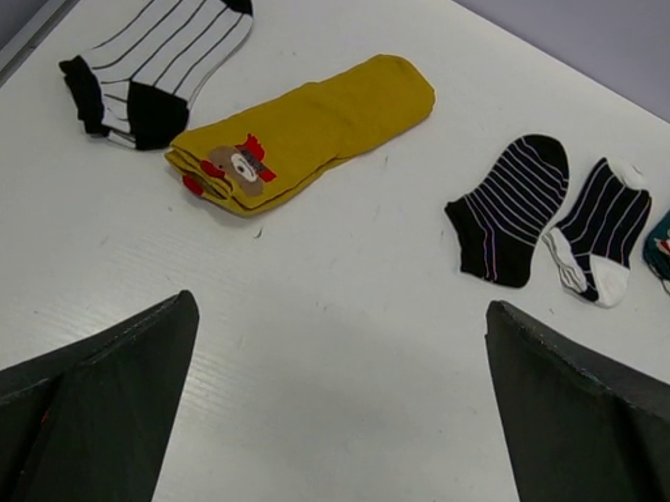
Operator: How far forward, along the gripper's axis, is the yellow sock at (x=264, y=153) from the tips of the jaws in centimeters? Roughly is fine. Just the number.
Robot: 25
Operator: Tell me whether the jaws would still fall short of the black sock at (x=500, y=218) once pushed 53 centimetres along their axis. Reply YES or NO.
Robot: NO
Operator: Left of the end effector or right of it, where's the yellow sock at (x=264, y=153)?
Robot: left
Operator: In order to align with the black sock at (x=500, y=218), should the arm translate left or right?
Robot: right
